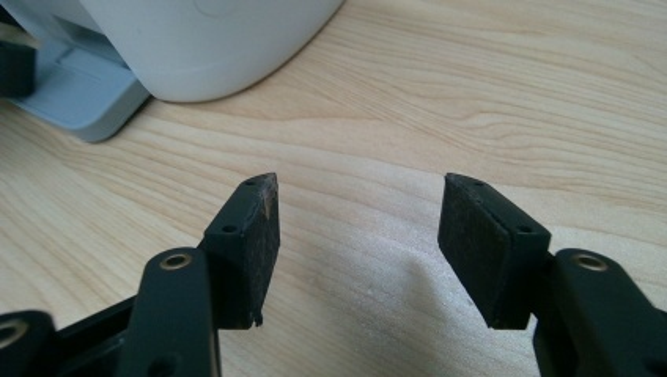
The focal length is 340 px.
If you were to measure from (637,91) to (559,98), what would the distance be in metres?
0.036

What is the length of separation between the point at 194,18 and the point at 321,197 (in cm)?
8.2

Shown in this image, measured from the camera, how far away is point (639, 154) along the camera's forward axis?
0.460 feet

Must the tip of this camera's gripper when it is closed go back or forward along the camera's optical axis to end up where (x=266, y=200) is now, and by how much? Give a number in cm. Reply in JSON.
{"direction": "back", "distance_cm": 2.4}

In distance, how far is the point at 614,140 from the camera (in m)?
0.144

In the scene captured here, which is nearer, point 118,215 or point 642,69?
point 118,215

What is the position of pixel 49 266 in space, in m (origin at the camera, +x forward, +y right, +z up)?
(0.127, -0.106, -0.029)

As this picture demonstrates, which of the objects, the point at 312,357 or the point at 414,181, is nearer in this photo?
the point at 312,357

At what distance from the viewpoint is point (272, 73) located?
17.5 centimetres

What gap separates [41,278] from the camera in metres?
0.124

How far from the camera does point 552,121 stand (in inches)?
5.95

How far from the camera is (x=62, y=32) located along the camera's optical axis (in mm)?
167

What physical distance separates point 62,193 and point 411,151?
0.489 feet

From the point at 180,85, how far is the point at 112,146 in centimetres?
4.2

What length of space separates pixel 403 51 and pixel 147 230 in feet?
0.488

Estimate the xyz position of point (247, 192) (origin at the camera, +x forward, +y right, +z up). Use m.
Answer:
(0.088, -0.022, -0.001)

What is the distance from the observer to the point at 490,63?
172mm

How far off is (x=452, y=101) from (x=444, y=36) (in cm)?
4.9

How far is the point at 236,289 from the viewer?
7.2 centimetres

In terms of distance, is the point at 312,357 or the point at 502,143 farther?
the point at 502,143

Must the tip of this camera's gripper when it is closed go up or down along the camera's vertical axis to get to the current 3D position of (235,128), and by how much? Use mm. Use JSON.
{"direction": "up", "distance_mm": 34}

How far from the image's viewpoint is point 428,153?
5.72 inches

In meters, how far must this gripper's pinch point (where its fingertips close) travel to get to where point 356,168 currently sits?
0.034

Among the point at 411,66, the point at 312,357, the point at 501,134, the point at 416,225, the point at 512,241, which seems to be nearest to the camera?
the point at 512,241

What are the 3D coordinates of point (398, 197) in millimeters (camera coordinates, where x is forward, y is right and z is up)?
(135, 26, -4)

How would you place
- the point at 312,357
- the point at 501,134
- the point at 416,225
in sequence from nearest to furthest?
the point at 312,357, the point at 416,225, the point at 501,134

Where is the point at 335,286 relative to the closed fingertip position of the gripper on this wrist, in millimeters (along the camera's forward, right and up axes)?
(5, -8, -27)
